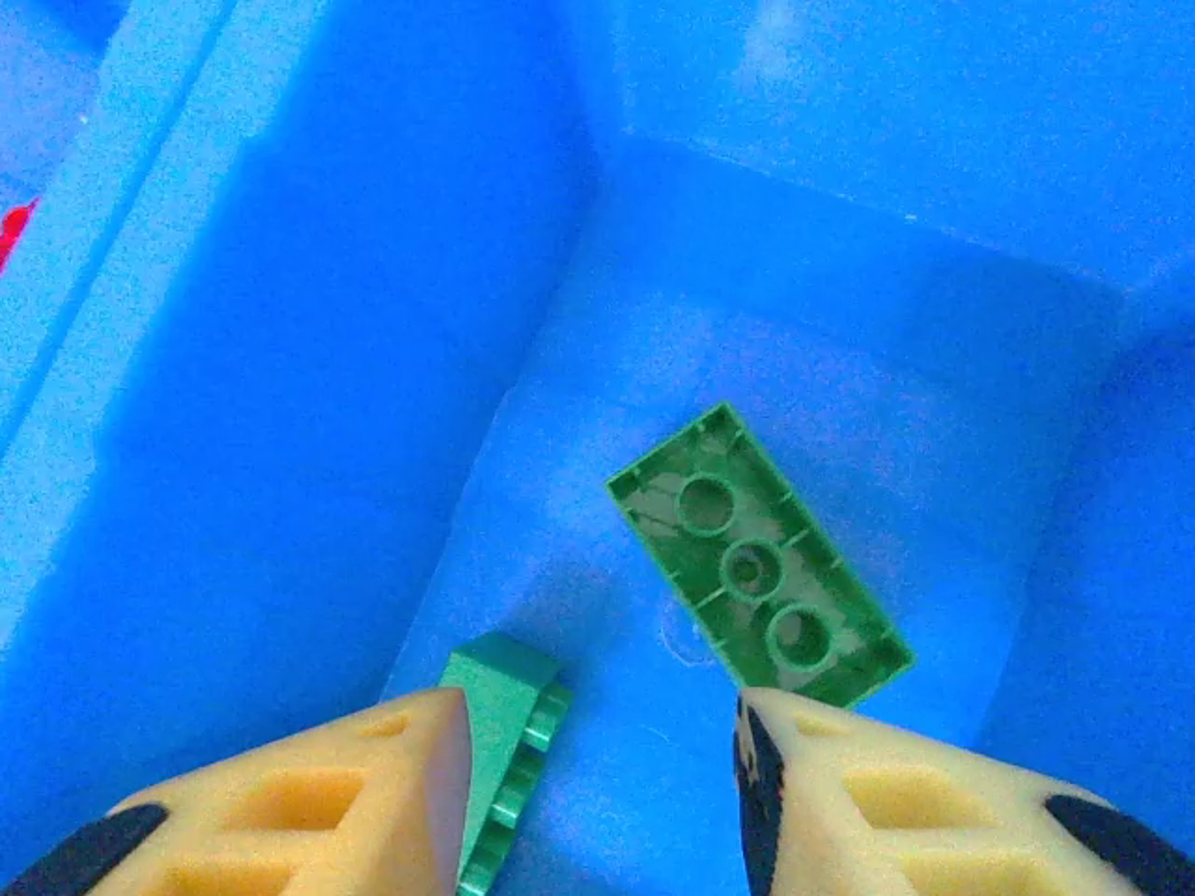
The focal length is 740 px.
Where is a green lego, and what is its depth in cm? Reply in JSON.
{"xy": [760, 577], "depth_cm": 14.7}
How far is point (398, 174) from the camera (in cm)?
10.4
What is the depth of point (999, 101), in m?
0.129
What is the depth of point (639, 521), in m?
0.153
